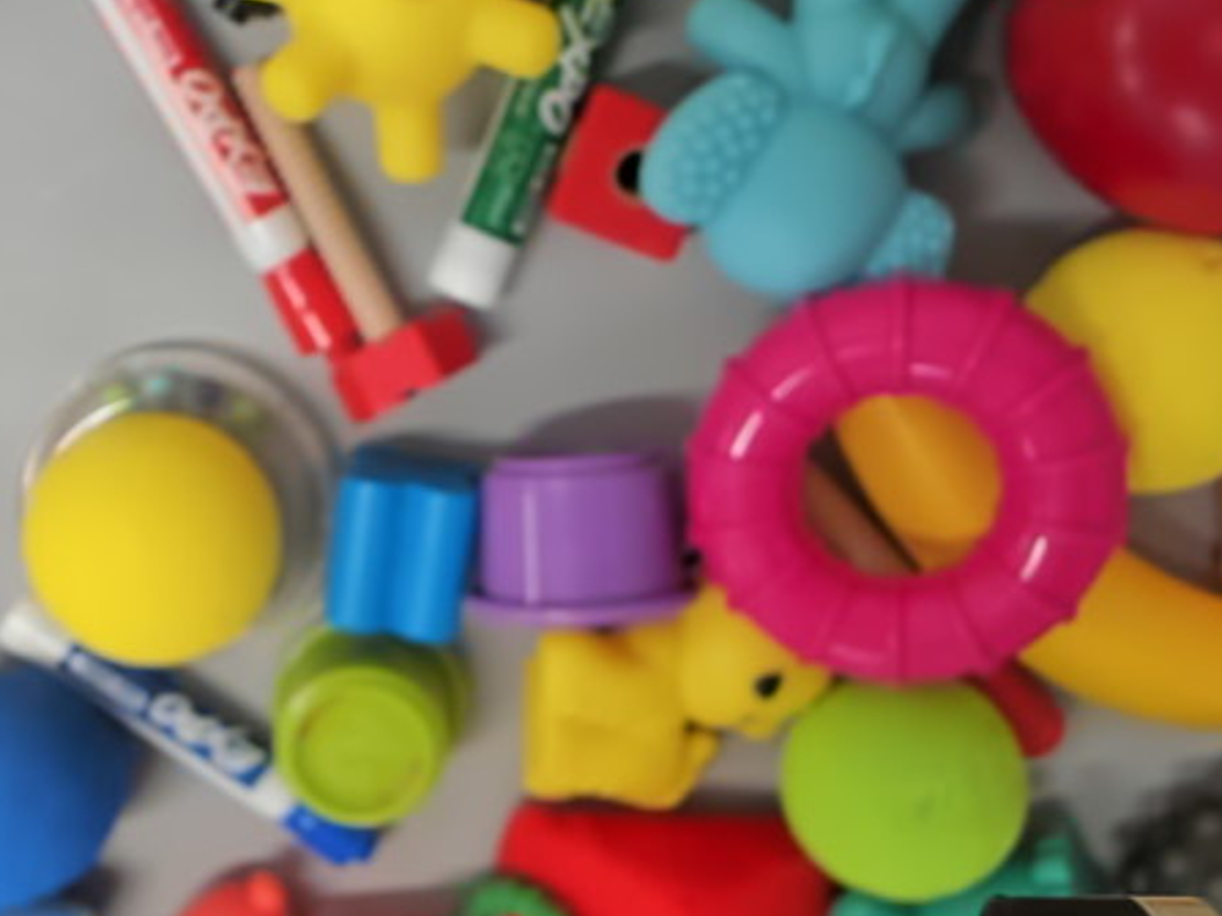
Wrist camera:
Give me the range from the camera to the red marker. It's 33.9 centimetres away.
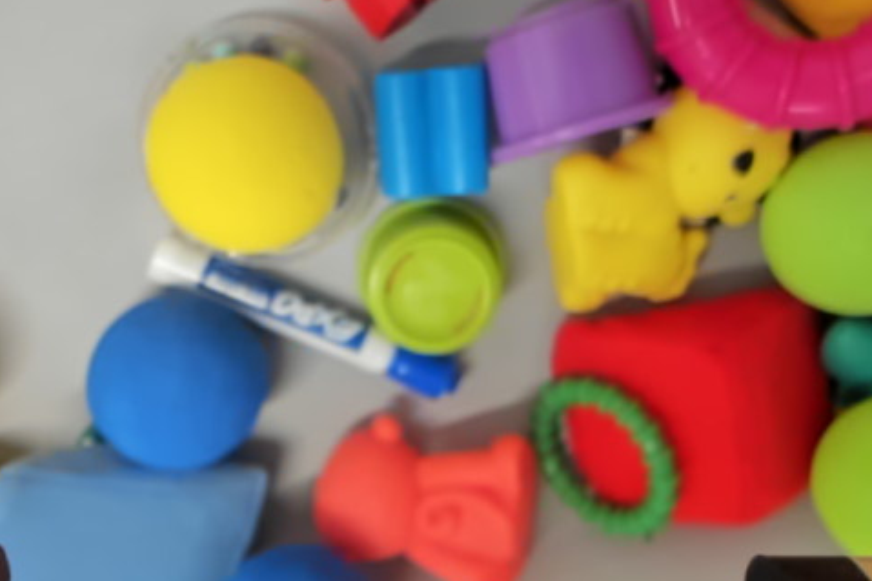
Give me the range from the camera to the red block at (725,368). It's 30.1 centimetres away.
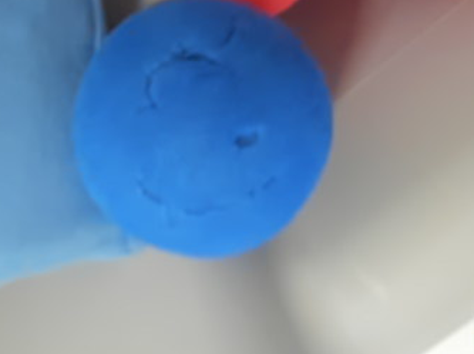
Give me the range from the camera to the dimpled blue foam ball at (202,115). It's 14.3 centimetres away.
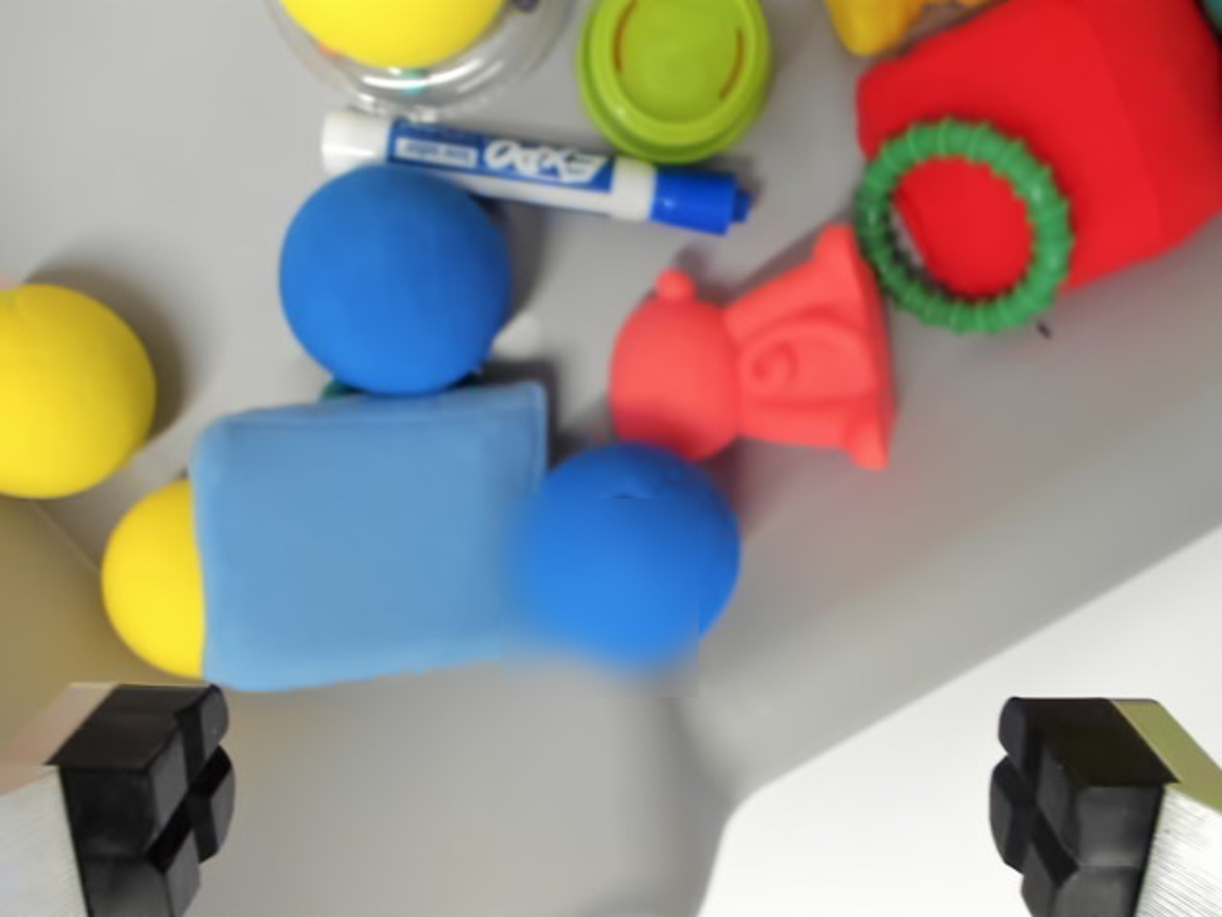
Give me the range from the camera to the yellow ball at (79,386). It's 26.6 centimetres away.
